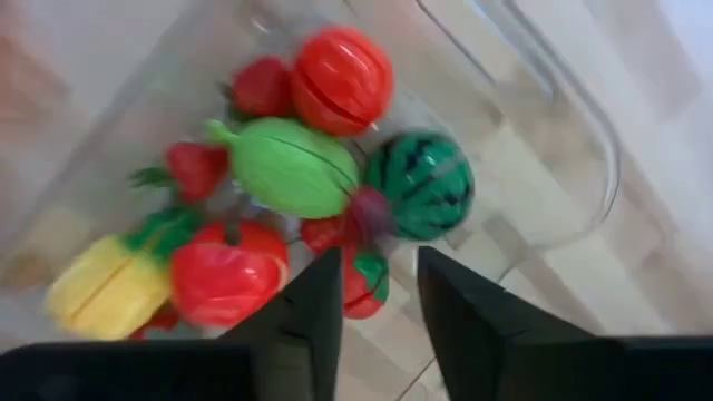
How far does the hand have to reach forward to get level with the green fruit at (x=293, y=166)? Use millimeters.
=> 74
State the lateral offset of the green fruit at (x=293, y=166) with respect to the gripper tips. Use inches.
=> left 1.6
